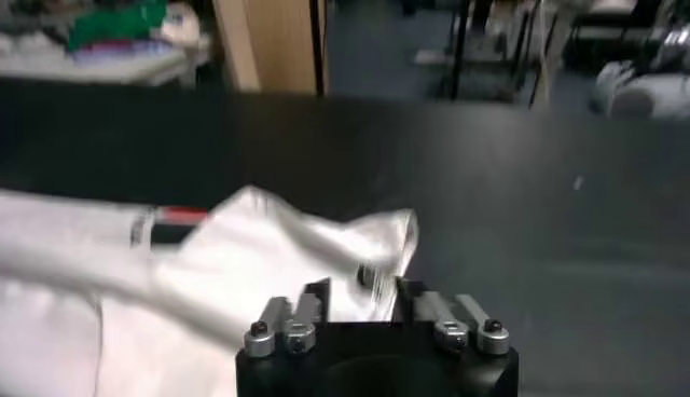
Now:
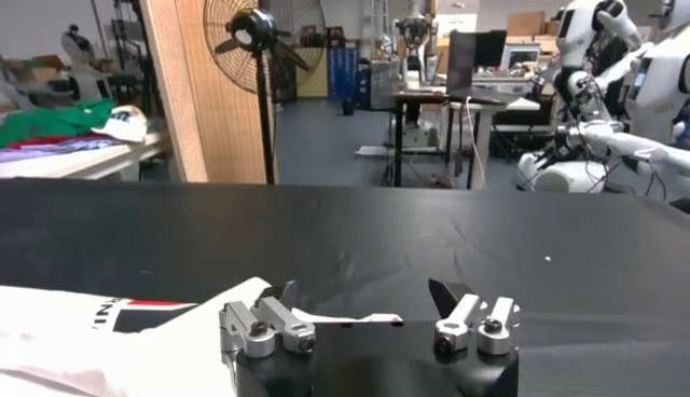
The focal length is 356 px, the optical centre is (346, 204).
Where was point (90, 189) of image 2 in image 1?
[148, 97]
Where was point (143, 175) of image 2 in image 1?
[200, 78]
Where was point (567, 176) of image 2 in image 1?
[655, 92]
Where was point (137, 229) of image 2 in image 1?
[195, 136]
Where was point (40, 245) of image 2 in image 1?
[119, 147]
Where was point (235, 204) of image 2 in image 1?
[281, 116]
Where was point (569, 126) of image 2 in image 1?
[668, 33]
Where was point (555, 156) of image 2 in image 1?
[643, 70]
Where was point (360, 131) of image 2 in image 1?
[420, 33]
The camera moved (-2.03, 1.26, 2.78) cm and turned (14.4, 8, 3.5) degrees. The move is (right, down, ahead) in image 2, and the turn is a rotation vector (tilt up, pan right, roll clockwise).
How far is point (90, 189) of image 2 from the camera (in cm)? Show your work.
Same point in image 1: (148, 97)
Lens distortion: small
With the camera's turn undone = (148, 97) rotated by (-14.4, -8, -3.5) degrees = (83, 198)
Shift in y = 198 - 189 = 9 px, too small to triangulate
Depth by eye ≈ 63.8 cm
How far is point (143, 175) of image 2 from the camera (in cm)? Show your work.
Same point in image 1: (200, 78)
Lens distortion: small
With the camera's turn undone = (200, 78) rotated by (-14.4, -8, -3.5) degrees = (143, 178)
Shift in y = 178 - 175 = 3 px, too small to triangulate
Depth by eye ≈ 283.4 cm
